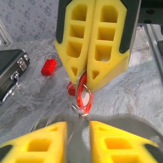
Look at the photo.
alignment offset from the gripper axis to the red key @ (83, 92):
right 0.5 cm / up 1.4 cm
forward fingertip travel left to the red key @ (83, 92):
2.2 cm
